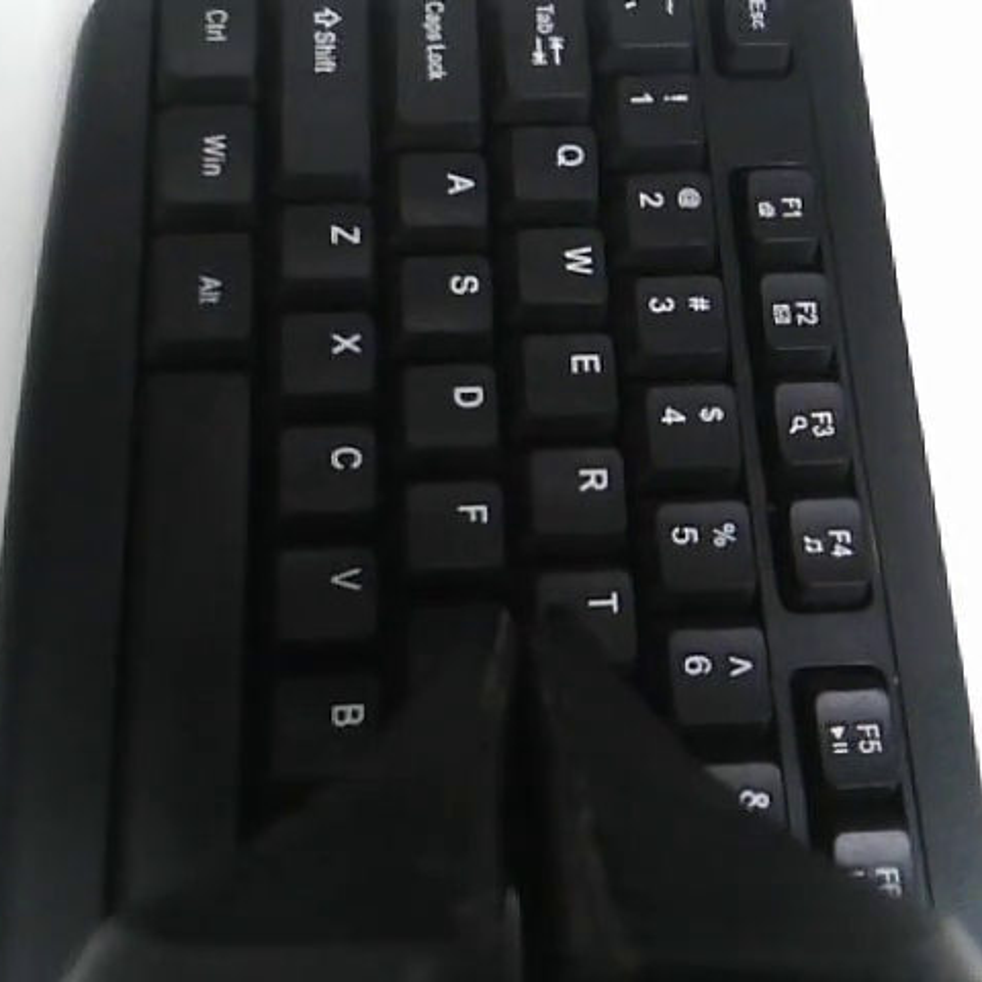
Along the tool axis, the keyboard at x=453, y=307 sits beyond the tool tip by two inches.
